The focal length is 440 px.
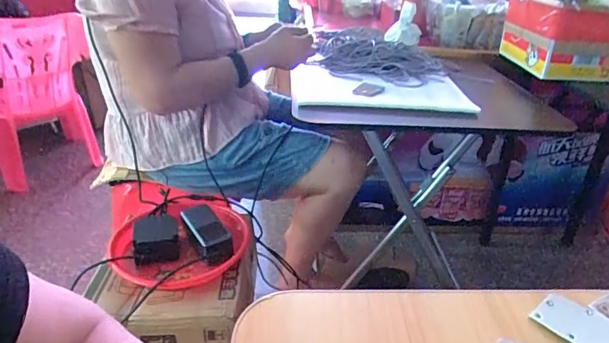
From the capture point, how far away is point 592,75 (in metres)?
1.04

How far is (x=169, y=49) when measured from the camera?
0.85 m

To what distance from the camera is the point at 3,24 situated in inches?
63.24

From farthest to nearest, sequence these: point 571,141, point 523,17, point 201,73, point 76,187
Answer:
point 76,187
point 571,141
point 523,17
point 201,73

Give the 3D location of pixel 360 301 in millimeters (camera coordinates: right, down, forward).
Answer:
(52, 120, 404)

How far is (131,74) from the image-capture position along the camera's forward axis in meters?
0.95

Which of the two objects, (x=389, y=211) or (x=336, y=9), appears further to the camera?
(x=336, y=9)

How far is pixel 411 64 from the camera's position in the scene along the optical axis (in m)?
1.10

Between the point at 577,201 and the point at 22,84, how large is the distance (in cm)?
222.8

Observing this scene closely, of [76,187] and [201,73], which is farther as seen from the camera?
[76,187]

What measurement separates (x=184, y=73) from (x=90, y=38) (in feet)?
0.83

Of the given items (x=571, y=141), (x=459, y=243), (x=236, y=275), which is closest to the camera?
(x=236, y=275)

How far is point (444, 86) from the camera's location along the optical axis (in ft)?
3.61

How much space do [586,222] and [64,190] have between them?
7.285ft

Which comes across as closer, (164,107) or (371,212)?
(164,107)

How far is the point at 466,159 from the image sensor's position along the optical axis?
1.52 metres

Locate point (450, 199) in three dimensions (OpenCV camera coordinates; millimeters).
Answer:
(560, 108, 1641)

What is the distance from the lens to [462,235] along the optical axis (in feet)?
5.61

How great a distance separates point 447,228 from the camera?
1.69 meters

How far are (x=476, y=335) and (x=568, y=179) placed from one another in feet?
4.99

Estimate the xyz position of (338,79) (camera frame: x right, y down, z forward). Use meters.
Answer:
(0.092, -0.249, 1.179)

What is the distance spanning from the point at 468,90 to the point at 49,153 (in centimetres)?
190.1

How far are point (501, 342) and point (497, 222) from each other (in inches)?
57.51
